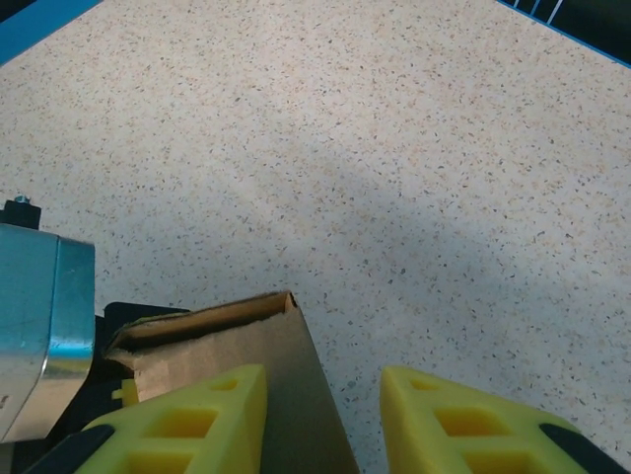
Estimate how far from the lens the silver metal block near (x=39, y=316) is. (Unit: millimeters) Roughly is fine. 90
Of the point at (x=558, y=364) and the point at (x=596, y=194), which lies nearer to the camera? point at (x=558, y=364)
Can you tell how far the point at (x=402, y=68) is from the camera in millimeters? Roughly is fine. 343
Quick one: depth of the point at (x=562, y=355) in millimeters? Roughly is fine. 243
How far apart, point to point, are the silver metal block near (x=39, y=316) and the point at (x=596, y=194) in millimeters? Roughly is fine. 337
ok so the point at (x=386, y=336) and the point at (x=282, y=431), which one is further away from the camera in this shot point at (x=386, y=336)
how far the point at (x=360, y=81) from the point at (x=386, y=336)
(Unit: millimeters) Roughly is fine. 221
